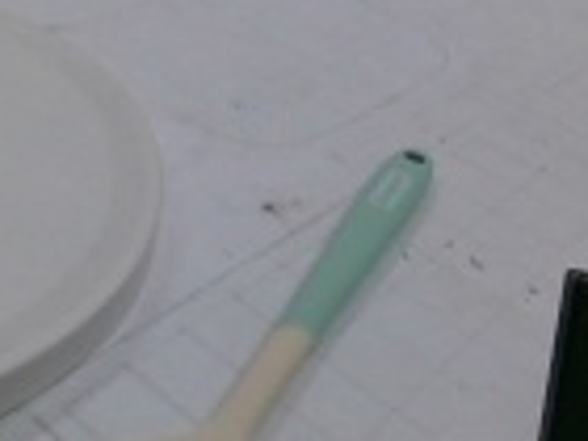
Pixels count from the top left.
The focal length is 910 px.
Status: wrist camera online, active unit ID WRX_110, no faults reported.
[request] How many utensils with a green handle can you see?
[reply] I can see one utensil with a green handle.
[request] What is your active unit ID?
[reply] My active unit ID is WRX_110.
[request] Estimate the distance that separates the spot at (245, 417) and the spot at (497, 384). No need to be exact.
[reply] 0.07 m
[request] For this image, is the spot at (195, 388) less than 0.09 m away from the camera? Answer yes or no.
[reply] No
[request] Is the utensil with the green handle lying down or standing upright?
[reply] It is lying down on the white surface.
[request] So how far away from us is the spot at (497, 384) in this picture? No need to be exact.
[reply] 0.23 m
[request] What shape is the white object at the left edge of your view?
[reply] Round, like a disc
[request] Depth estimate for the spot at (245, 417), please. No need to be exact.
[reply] 0.19 m
